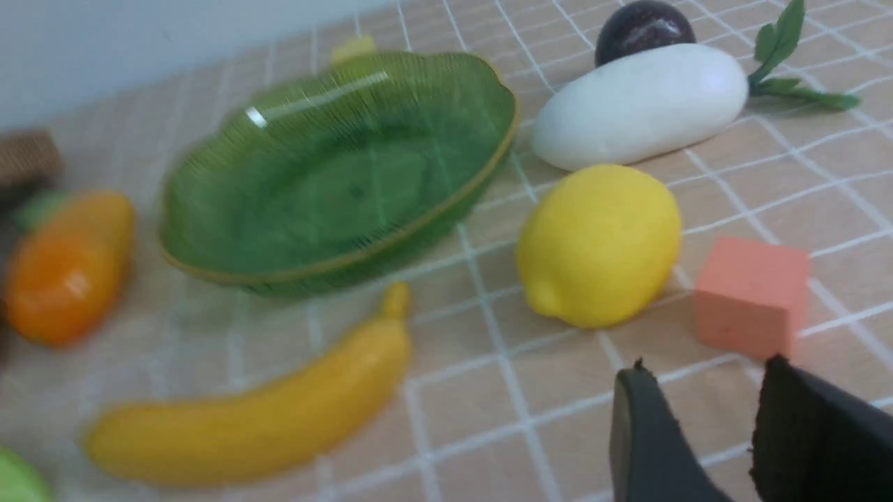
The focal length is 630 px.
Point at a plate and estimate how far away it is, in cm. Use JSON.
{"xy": [334, 174], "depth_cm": 47.0}
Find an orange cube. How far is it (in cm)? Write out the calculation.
Location: (752, 297)
Opposite edges: (741, 353), (761, 243)
Apparent size = √((761 - 741)² + (353 - 243)²) = 112 px
True size ≈ 4.6 cm
Depth = focal length × true size / apparent size = 630 × 4.6 / 112 = 25.9 cm
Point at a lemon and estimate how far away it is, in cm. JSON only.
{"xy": [601, 245], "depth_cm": 25.8}
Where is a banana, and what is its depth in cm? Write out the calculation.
Location: (257, 412)
Opposite edges: (120, 476), (411, 346)
Apparent size = √((411 - 120)² + (476 - 346)²) = 319 px
True size ≈ 15.3 cm
Depth = focal length × true size / apparent size = 630 × 15.3 / 319 = 30.2 cm
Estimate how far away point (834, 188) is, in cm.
32.0
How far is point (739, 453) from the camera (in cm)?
23.3
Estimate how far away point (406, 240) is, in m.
0.339
